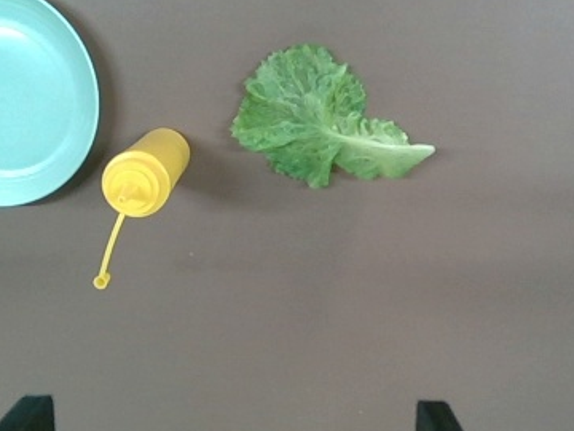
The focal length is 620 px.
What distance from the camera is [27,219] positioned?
1.930ft

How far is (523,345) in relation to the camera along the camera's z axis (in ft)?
2.029

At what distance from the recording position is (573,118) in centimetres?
55.6

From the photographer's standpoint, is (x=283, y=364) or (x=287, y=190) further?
(x=283, y=364)

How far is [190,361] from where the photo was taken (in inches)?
24.69

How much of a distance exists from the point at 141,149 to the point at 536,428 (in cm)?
49.0

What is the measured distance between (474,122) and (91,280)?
39.3cm

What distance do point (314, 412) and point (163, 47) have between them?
1.282 feet

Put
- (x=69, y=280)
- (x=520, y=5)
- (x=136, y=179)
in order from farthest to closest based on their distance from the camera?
1. (x=69, y=280)
2. (x=520, y=5)
3. (x=136, y=179)

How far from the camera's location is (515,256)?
1.945ft

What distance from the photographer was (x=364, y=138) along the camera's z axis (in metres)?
0.543

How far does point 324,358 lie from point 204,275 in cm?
14.6

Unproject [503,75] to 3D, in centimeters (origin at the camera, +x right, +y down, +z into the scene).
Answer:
(19.3, -12.5, 54.6)

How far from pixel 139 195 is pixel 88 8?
0.215 metres

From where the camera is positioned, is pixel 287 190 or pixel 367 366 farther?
pixel 367 366

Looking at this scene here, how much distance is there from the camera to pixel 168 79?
550 millimetres

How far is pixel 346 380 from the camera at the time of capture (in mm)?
631

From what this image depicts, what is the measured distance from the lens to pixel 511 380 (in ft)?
2.064

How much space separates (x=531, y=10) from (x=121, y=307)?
1.541 ft

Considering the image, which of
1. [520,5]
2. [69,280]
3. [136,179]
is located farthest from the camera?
[69,280]

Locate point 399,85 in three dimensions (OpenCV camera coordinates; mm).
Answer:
(101, -117, 549)

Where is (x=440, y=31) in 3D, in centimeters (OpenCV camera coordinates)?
(13.5, -16.2, 53.6)

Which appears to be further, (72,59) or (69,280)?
(69,280)
